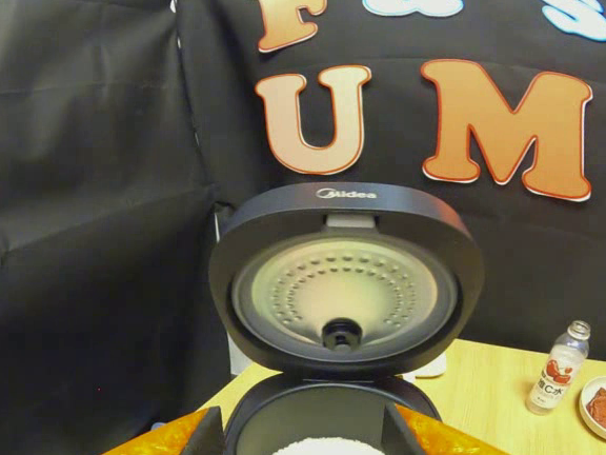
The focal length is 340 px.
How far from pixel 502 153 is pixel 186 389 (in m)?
1.288

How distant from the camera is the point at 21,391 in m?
0.454

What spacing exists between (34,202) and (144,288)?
41.8 cm

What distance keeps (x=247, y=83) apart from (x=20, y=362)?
1015mm

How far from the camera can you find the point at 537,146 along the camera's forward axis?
0.527m

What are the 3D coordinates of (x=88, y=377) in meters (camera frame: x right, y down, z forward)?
(-0.553, 0.412, 0.649)

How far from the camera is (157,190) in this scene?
880 millimetres

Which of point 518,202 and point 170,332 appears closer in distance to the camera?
point 518,202

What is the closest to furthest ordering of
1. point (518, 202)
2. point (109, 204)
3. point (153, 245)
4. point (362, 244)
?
point (362, 244)
point (518, 202)
point (109, 204)
point (153, 245)

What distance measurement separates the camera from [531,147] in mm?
535

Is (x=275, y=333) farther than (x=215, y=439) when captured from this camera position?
Yes

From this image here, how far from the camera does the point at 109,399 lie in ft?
2.330

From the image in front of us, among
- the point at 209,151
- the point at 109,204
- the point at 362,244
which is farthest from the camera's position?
the point at 209,151

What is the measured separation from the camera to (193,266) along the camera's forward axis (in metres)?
1.029

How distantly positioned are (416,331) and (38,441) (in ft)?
2.948

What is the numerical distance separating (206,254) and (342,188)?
929mm

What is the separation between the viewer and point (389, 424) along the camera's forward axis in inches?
4.76

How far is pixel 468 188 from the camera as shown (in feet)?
2.098

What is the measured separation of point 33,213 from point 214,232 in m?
0.631

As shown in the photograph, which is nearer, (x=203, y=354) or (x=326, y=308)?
(x=326, y=308)

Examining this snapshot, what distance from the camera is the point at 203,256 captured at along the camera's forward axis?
1071mm

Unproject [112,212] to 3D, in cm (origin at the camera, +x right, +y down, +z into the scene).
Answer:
(-47.0, -5.9, 73.9)

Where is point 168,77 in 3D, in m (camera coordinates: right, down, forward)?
(-0.415, -0.561, 0.920)
